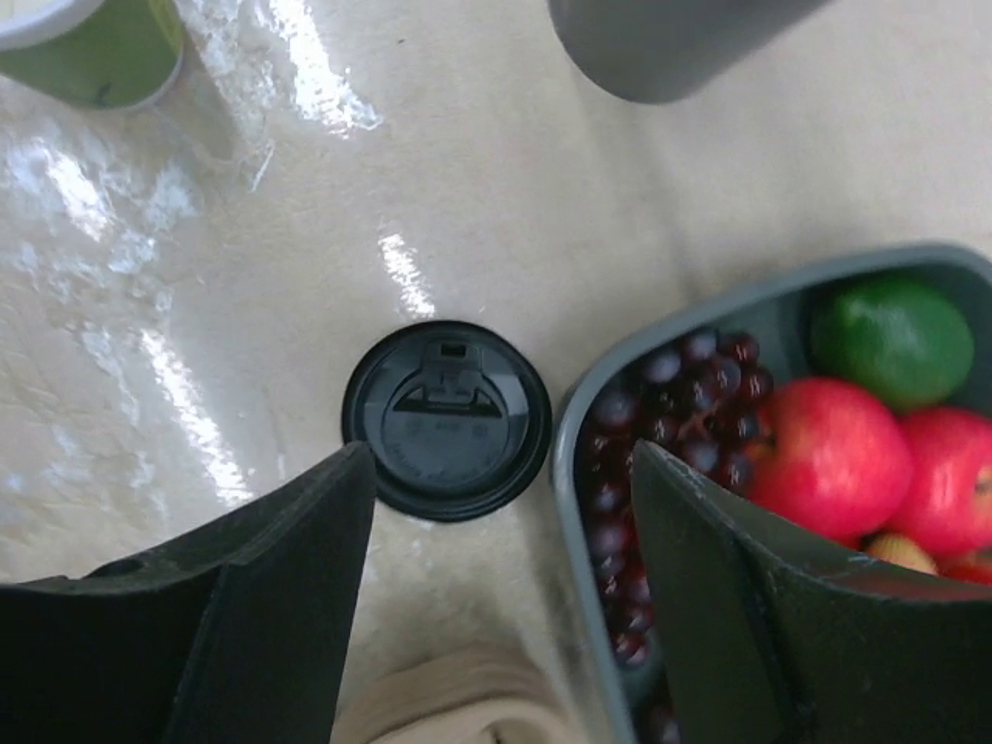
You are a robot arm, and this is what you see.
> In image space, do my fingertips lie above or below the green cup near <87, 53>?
below
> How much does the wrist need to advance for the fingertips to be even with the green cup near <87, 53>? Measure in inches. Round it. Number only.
5
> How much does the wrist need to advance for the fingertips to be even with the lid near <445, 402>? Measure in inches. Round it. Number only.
4
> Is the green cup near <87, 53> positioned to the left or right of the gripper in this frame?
left
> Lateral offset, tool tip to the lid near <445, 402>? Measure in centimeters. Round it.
3 to the left
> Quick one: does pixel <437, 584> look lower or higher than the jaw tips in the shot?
lower
